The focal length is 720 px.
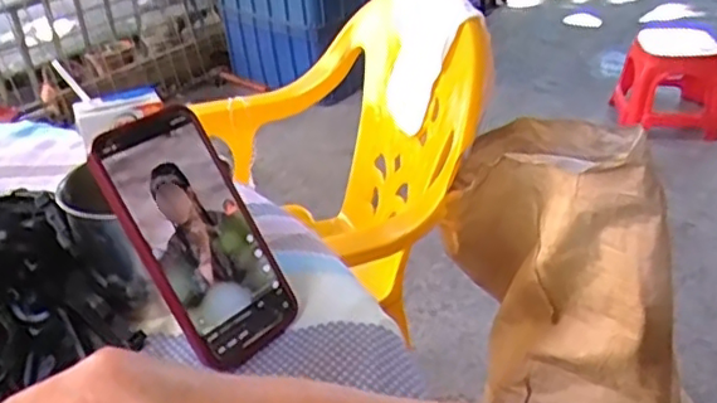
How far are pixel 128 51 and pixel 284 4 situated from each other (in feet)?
1.790

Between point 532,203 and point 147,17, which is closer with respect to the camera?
point 532,203

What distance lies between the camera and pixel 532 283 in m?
1.026

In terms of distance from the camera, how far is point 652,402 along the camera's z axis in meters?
0.959

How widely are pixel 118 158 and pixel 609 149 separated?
2.250 ft

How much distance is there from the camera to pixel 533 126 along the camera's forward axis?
39.54 inches

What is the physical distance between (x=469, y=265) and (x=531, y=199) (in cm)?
22.8

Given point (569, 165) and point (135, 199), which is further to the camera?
point (569, 165)

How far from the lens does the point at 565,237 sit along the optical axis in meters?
0.939

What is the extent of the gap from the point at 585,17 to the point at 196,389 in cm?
244.0

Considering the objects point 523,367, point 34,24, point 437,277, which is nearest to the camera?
point 523,367

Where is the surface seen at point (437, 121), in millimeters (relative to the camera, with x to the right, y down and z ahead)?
(98, -100, 895)

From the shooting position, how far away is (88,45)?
1992 mm

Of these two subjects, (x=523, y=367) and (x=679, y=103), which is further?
(x=679, y=103)

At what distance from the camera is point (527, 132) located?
3.316 ft

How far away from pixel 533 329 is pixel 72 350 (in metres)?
0.775

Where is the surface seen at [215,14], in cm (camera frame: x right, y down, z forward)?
(-40.6, -53.2, 203.6)

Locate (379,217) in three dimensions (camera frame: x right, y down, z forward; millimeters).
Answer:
(32, 24, 1089)

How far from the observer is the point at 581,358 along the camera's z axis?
101.0 centimetres

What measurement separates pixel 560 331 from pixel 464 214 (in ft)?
0.724

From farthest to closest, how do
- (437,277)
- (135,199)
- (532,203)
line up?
(437,277) > (532,203) > (135,199)

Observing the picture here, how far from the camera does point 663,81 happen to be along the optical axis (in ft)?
6.709

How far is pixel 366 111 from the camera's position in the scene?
105.0 cm
